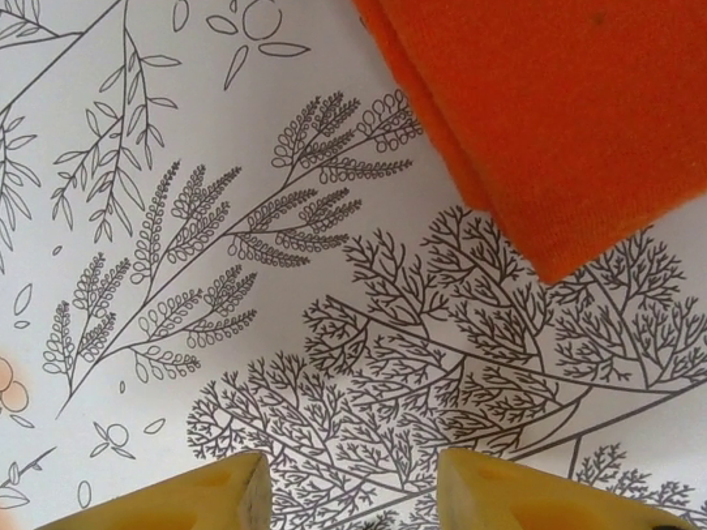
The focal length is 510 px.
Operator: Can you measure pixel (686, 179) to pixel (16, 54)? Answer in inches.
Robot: It's about 5.3 in.
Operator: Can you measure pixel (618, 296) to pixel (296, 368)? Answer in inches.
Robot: It's about 2.5 in.
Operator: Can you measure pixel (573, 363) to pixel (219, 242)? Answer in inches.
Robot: It's about 2.9 in.
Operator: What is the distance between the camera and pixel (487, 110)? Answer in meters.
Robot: The camera is 0.070 m from pixel (487, 110).
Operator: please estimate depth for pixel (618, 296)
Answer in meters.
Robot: About 0.091 m.
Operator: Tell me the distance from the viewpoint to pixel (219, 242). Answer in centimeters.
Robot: About 10.7 cm.
